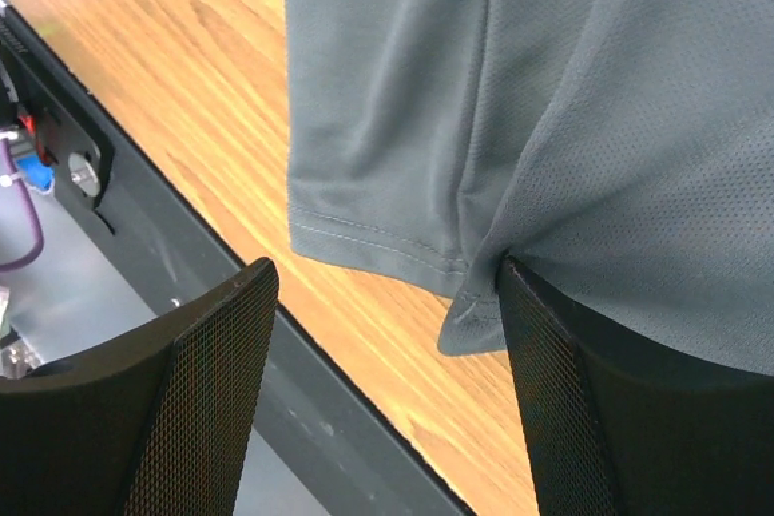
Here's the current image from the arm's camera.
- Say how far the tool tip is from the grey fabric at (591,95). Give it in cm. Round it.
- 7 cm
